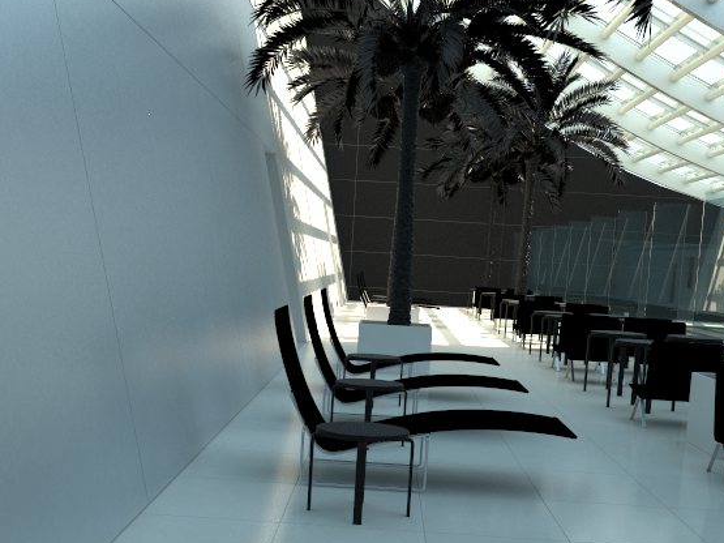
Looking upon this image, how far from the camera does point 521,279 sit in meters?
29.0

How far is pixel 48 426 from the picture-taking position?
505cm

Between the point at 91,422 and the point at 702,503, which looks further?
the point at 702,503

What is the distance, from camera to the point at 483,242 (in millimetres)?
40483

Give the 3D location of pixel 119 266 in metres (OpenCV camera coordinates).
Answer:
(-1.48, -0.02, 6.96)

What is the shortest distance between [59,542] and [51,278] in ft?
4.34

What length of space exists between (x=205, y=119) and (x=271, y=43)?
3918 mm

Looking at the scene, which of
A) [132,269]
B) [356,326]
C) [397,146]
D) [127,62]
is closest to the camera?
[132,269]

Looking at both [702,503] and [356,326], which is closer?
[702,503]

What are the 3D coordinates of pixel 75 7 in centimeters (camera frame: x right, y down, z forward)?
(-173, -157, 705)

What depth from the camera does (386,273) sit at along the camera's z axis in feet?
133

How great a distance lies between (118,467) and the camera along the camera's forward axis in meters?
6.07

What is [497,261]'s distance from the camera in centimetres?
4050

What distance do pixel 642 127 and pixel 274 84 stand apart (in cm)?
1505

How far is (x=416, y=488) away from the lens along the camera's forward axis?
24.4 ft

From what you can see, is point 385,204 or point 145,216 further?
point 385,204

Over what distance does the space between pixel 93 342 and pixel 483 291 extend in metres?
27.7

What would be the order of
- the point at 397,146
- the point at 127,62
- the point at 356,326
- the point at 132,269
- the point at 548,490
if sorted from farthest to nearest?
the point at 397,146, the point at 356,326, the point at 127,62, the point at 548,490, the point at 132,269

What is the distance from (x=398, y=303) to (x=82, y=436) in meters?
10.5

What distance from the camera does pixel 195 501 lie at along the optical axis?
6758 mm

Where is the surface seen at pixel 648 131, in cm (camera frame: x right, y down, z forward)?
(830, -400, 3376)

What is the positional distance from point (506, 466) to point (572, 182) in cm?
3271

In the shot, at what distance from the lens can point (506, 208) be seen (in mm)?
40471
